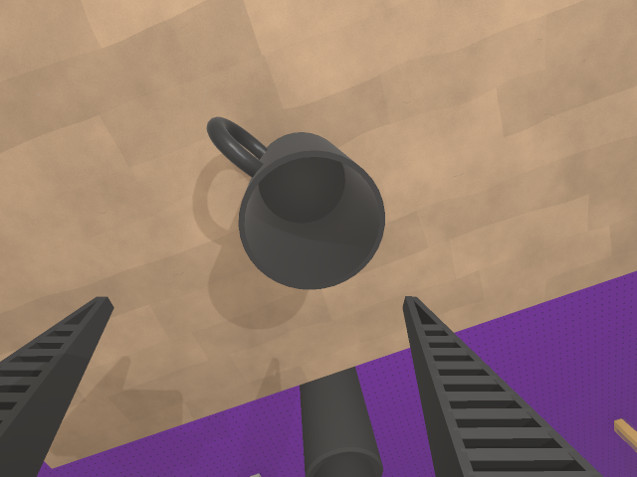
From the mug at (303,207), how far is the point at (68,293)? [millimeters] 215 millimeters
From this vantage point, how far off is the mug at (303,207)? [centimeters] 28.1 centimeters
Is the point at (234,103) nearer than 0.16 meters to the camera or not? No
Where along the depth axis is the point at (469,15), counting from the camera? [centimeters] 24.5 centimeters
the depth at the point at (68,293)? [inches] 11.5 inches
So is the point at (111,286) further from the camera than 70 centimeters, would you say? No
